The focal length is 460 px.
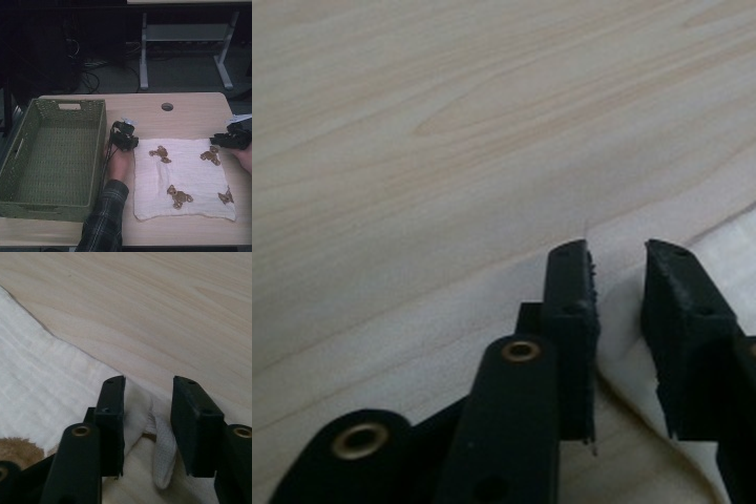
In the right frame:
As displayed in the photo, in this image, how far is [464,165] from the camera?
13.6 centimetres

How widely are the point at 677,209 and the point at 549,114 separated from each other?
0.050 metres

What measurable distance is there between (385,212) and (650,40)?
105 mm

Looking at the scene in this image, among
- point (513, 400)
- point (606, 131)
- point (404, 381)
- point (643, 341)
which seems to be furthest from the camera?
point (606, 131)

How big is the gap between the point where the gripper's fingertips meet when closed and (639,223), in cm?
2.1

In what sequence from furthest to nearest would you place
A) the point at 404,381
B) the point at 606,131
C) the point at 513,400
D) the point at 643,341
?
the point at 606,131
the point at 404,381
the point at 643,341
the point at 513,400

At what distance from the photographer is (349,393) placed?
112 mm

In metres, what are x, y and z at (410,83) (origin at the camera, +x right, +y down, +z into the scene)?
(-0.029, -0.054, 0.153)

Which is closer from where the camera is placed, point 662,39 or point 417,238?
point 417,238

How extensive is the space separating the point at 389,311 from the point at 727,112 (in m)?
0.115

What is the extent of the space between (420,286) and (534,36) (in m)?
0.096

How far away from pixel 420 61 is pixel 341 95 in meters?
0.027

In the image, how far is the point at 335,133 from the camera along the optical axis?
14.7 centimetres

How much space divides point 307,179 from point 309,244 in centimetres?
2.2

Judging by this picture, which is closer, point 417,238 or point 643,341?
point 643,341

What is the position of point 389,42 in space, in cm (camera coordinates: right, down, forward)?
(-3.8, -7.1, 16.2)

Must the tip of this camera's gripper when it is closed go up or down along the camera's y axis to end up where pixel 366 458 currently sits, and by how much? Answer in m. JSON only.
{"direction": "down", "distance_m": 0.017}

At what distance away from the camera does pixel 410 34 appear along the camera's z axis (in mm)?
163

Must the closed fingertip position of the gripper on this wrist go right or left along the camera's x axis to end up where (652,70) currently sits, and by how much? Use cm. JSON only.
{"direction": "right", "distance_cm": 2.1}

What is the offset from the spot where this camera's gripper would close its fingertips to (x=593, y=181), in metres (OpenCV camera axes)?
(-0.002, -0.028, 0.018)

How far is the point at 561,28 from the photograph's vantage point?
0.517 ft

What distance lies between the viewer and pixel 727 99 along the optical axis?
0.136m

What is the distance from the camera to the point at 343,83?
156 millimetres

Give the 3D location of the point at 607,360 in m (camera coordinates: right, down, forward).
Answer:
(0.021, 0.022, 0.089)

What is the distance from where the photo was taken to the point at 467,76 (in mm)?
152

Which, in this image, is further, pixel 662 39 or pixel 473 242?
pixel 662 39

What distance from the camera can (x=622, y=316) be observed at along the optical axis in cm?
9.3
